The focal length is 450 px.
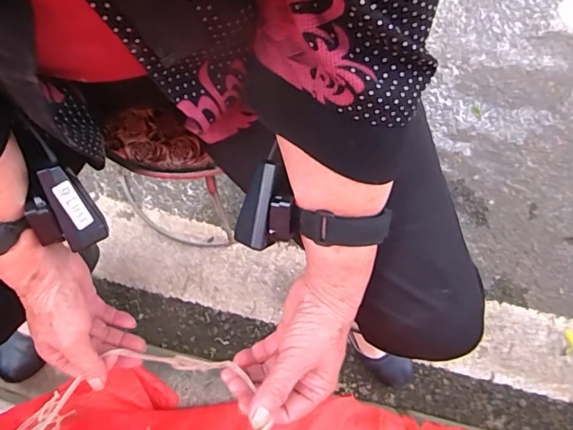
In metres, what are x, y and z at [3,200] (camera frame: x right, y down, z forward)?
(-0.199, -0.010, 0.305)

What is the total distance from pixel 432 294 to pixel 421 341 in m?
0.05

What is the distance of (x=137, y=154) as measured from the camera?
42.9cm

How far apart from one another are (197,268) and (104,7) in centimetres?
65.6

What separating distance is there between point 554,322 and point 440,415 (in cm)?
28.3

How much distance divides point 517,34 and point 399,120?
0.87m

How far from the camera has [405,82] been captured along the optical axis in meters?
0.27

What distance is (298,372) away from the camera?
33.7 centimetres

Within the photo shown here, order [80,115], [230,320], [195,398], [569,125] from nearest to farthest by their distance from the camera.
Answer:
[80,115], [195,398], [230,320], [569,125]

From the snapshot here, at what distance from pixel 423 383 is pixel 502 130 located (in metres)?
0.53

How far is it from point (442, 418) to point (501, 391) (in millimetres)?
128

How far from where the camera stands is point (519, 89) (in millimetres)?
942

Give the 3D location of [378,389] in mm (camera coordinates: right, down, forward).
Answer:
(170, 326, 849)

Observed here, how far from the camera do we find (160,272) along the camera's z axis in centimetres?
84.0

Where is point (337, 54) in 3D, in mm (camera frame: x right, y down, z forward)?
(28, -88, 248)

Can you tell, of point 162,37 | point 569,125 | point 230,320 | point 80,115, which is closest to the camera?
point 162,37

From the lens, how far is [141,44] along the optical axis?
249 mm

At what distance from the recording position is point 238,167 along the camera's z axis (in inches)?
15.97

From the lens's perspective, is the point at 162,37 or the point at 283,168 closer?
the point at 162,37

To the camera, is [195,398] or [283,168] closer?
[283,168]

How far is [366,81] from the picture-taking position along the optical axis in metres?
0.26

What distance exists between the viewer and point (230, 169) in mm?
410

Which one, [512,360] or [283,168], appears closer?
[283,168]
